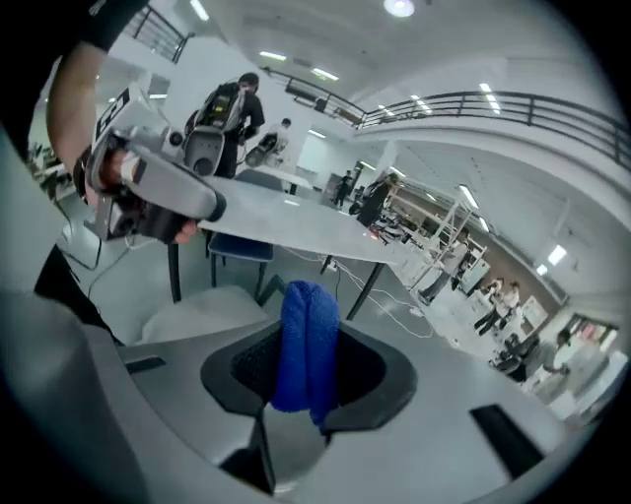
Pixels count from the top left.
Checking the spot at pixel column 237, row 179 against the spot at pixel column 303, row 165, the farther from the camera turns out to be the spot at pixel column 303, row 165.
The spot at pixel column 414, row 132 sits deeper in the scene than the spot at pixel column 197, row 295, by 169.8 cm.
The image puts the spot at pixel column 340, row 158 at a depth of 558.4 cm.
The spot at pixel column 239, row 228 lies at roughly 43.6 cm from the camera.
